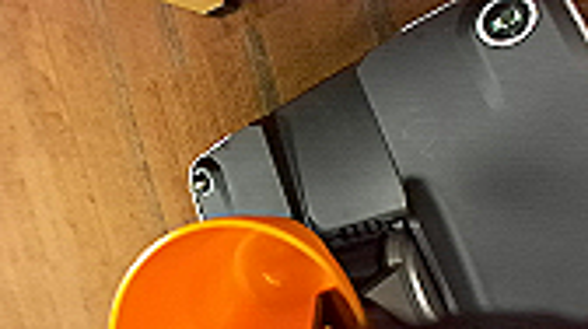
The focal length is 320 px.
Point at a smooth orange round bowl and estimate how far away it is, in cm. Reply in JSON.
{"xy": [239, 271], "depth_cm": 16.8}
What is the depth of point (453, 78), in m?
0.386
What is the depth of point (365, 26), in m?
0.697
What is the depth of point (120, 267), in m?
1.335
